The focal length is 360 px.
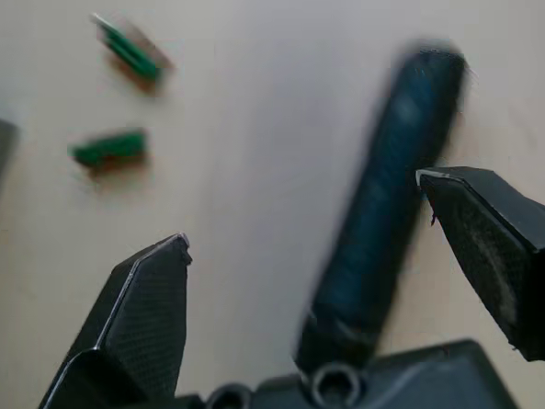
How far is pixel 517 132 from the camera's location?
17.5 centimetres

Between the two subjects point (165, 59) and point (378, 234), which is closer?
point (378, 234)

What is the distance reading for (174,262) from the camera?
98 mm

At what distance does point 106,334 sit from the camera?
66mm

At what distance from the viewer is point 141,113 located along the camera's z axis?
210 millimetres

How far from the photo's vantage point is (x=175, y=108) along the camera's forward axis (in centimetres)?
20.8

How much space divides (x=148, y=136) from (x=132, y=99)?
25 mm

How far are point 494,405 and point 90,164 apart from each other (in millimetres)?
220

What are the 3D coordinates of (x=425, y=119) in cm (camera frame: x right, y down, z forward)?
(6.7, -3.7, 15.5)

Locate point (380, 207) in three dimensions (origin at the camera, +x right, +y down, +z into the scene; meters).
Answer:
(0.046, 0.001, 0.155)

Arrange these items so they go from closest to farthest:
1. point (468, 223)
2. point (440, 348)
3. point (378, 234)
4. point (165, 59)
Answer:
point (440, 348) < point (468, 223) < point (378, 234) < point (165, 59)

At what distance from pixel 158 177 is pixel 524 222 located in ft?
0.59

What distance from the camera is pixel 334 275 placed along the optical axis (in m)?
0.16

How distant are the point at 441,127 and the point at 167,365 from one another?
0.14m

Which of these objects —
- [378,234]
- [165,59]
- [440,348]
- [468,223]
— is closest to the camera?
[440,348]

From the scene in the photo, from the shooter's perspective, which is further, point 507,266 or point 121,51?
point 121,51

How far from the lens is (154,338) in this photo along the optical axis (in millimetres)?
77

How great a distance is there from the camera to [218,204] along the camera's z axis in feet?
0.66

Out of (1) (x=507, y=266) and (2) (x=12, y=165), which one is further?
(2) (x=12, y=165)

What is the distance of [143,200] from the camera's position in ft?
0.67

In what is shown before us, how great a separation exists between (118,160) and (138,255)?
135 millimetres

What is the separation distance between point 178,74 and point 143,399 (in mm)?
184

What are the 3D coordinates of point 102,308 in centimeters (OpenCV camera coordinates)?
(-3.3, 2.0, 7.0)
